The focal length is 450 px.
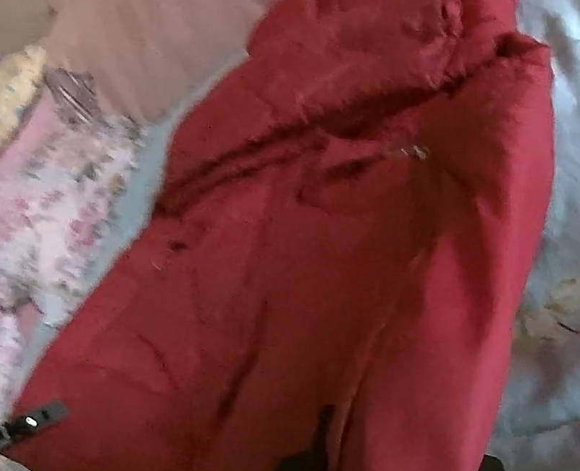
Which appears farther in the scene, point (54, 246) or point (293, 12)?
point (54, 246)

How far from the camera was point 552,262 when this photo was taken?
176 millimetres

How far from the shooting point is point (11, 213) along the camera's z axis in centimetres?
75.7

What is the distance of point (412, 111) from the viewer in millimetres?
315

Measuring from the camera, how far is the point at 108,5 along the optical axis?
69.3 cm

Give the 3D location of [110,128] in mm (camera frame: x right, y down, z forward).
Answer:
(-399, -241, 907)

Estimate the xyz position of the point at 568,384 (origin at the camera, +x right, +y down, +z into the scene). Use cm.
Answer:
(10.0, 5.3, 13.2)

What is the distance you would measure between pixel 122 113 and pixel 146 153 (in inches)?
5.15

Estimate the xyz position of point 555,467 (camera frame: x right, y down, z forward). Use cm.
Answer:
(8.8, 7.8, 11.7)

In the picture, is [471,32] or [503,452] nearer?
[503,452]

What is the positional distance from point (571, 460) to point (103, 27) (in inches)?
35.53

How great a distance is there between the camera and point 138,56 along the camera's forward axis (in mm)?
763

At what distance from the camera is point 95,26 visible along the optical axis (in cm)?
73.3

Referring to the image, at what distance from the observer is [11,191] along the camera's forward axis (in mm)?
778

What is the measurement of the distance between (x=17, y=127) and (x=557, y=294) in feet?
3.367

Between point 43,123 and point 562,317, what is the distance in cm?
101.6

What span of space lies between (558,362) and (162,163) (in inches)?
28.20

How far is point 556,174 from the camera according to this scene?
0.688 ft

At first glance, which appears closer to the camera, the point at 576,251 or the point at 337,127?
the point at 576,251

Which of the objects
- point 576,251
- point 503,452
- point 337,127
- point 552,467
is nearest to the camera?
point 552,467

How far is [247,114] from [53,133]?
65.8 centimetres

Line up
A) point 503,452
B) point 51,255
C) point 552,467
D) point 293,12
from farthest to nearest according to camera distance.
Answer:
1. point 51,255
2. point 293,12
3. point 503,452
4. point 552,467

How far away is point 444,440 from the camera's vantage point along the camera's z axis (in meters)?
0.080
